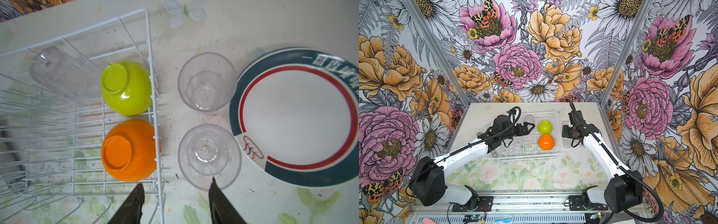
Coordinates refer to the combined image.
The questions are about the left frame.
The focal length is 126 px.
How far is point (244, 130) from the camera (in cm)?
21.3
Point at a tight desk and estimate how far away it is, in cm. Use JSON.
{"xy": [252, 29], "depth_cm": 26.3}
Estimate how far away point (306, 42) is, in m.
0.240
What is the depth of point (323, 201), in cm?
20.9
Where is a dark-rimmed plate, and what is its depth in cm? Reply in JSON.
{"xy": [294, 117], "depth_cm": 21.1}
